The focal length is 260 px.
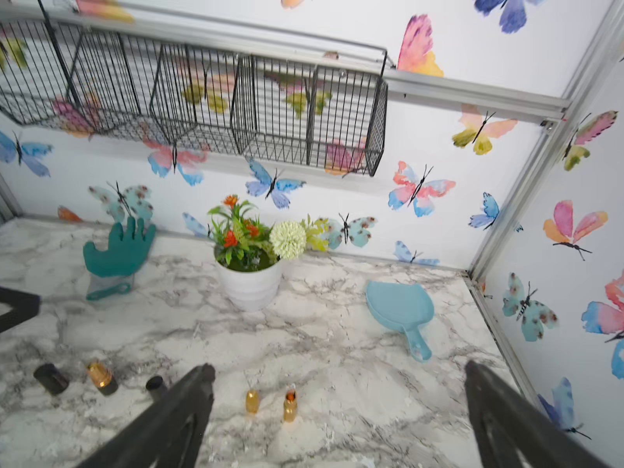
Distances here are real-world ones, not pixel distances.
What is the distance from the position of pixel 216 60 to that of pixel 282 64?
0.113 metres

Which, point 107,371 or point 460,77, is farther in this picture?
point 460,77

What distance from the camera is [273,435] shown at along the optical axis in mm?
368

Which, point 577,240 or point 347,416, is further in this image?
point 577,240

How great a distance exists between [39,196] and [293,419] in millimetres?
769

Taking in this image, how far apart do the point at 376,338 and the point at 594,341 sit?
14.21 inches

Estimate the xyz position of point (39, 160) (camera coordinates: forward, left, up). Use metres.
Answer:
(0.633, 0.604, 0.153)

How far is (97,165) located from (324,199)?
51.8 cm

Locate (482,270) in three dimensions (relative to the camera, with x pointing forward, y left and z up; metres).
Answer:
(0.656, -0.450, -0.090)

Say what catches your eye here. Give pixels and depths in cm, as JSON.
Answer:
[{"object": "blue scoop", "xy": [399, 312], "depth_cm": 53.7}, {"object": "gold cap", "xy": [252, 401], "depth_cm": 37.6}]

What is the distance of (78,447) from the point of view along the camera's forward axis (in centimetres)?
35.0

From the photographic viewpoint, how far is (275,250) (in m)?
0.447

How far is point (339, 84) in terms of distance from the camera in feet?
1.541

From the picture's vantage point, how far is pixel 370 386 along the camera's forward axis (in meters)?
0.428

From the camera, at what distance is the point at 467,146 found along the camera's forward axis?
20.84 inches

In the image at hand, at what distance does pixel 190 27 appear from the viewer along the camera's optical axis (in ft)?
1.486

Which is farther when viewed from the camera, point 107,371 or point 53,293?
point 53,293

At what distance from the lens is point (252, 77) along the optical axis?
1.528ft
